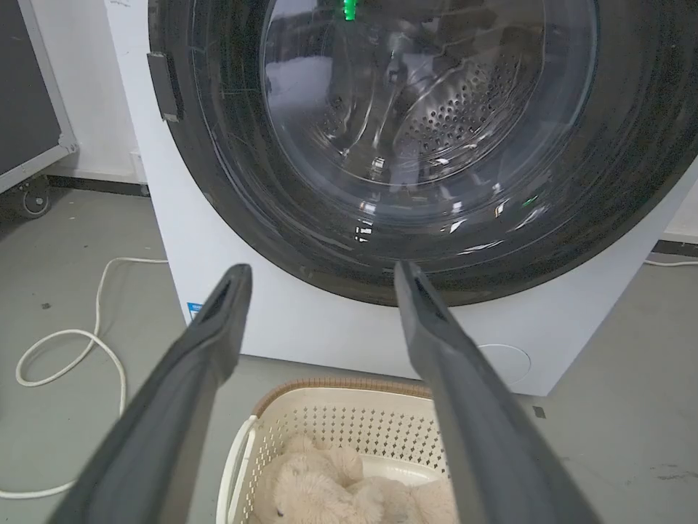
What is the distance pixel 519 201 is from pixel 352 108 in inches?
7.96

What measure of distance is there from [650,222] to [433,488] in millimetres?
392

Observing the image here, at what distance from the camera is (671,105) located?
289 mm

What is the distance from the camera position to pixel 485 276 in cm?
40.2

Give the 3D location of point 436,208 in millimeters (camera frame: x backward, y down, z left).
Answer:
(-432, -64, -104)

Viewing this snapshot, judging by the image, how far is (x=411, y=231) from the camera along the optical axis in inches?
16.36

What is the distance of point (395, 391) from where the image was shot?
45.0 centimetres

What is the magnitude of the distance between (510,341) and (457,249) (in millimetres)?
214

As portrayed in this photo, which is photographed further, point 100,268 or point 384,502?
point 100,268

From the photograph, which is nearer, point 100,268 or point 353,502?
point 353,502

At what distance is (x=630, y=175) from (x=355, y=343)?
40.3 centimetres

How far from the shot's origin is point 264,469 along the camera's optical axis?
420mm

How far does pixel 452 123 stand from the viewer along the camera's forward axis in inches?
15.16

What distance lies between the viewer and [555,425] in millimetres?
594

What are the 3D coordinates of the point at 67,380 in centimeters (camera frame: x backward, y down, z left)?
(-58.4, 20.6, 48.7)

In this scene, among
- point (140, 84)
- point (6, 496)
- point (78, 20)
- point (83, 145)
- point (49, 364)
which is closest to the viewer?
point (140, 84)

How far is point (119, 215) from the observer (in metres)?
1.00

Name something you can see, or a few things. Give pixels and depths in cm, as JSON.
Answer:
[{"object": "washing machine door", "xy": [633, 182], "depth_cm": 32.4}]
